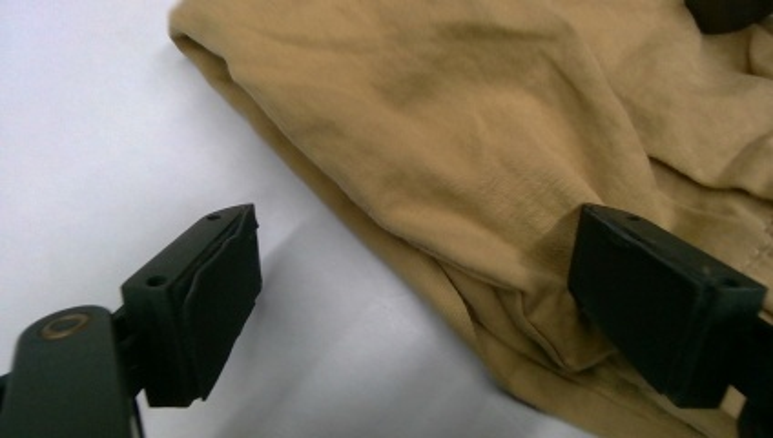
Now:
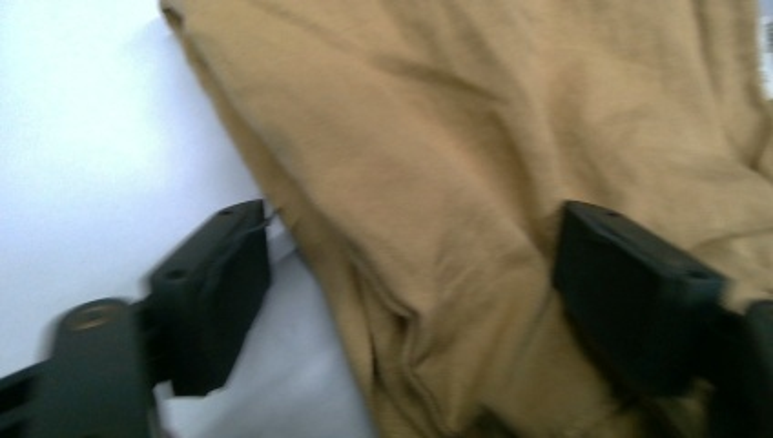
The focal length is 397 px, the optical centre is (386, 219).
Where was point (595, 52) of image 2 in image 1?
out of view
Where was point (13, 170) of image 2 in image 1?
out of view
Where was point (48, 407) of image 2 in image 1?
on the gripper
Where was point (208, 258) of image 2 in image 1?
on the gripper
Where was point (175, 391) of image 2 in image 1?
on the gripper
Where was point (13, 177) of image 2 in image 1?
out of view
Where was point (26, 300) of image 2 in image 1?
out of view
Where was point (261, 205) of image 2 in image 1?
on the gripper
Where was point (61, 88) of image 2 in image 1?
out of view
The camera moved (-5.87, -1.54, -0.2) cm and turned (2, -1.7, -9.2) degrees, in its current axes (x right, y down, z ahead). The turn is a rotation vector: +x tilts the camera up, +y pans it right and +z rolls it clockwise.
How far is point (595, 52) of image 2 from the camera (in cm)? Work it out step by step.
In image 1: out of view, so can't triangulate
Depth by eye ≈ 12.3 cm
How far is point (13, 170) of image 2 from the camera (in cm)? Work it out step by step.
In image 1: out of view, so can't triangulate
Depth by eye ≈ 10.3 cm
